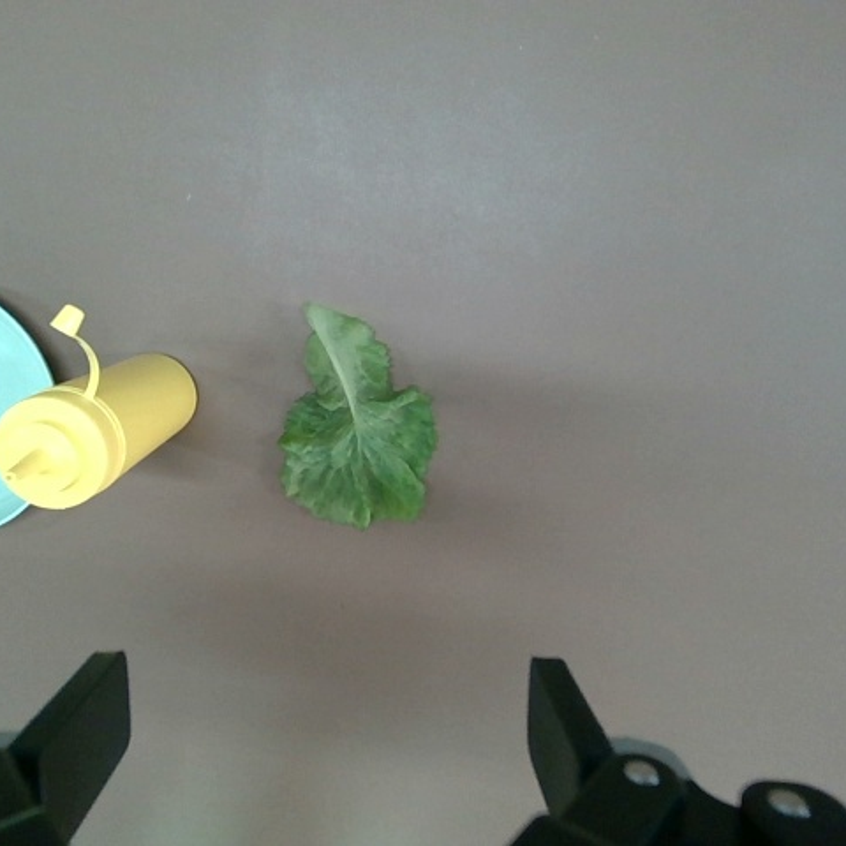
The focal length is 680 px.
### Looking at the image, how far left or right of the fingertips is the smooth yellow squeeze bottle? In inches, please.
Left by 5.7 inches.

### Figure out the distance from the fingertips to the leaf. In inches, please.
13.4 inches.

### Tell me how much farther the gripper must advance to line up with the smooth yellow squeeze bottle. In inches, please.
7.7 inches.

